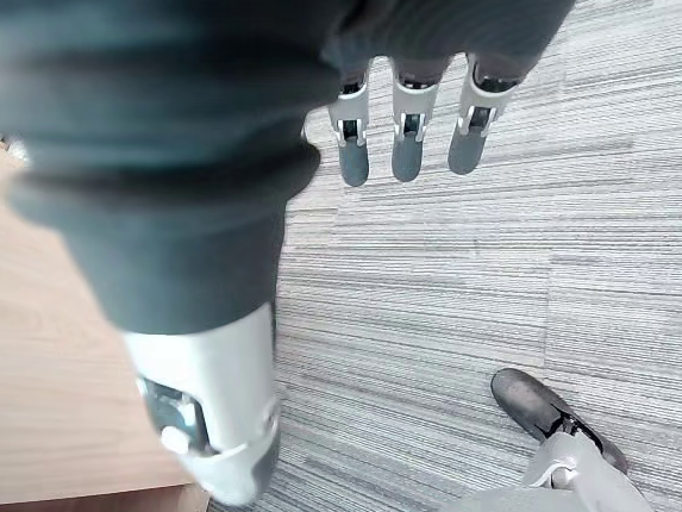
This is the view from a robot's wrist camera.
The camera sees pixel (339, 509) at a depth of 57.2 centimeters.
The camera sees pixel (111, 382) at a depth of 50.9 centimeters.
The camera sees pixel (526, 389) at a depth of 49.9 centimeters.
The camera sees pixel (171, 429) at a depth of 7.0 centimeters.
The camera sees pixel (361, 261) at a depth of 75.0 centimeters.
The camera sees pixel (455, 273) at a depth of 64.1 centimeters.
